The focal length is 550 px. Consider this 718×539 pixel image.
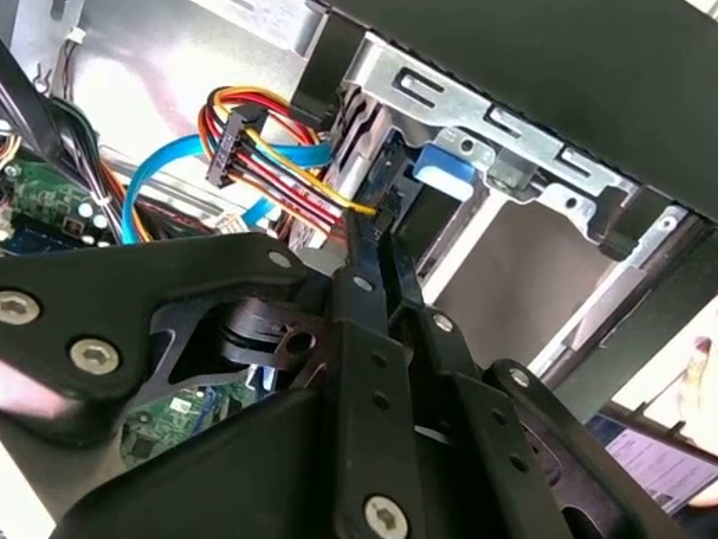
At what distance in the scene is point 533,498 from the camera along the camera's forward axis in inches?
3.15

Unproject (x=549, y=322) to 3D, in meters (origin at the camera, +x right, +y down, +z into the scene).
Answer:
(0.069, 0.020, 0.204)

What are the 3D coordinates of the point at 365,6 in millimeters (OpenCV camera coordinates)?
(1, -57, 121)

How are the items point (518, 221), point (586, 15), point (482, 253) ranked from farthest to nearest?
point (482, 253), point (518, 221), point (586, 15)

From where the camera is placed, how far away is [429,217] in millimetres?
167

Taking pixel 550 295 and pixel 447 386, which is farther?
pixel 550 295

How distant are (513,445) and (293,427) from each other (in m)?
0.036

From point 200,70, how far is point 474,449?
0.855 feet

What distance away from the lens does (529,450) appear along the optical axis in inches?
3.56

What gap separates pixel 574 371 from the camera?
17.2 centimetres

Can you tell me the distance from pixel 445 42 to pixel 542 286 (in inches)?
5.02

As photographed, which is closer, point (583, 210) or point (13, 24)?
point (583, 210)

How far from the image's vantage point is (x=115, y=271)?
8.4cm

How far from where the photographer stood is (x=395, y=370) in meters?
0.093

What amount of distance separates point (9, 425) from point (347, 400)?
45mm

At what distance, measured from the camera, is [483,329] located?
257 millimetres

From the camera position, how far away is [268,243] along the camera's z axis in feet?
0.376

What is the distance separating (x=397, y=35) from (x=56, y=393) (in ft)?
0.331

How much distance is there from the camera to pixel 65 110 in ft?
0.751

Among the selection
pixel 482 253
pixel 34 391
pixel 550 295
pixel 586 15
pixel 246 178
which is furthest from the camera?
pixel 482 253

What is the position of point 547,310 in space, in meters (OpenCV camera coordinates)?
(0.071, 0.016, 0.210)

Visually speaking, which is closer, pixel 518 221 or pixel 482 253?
pixel 518 221
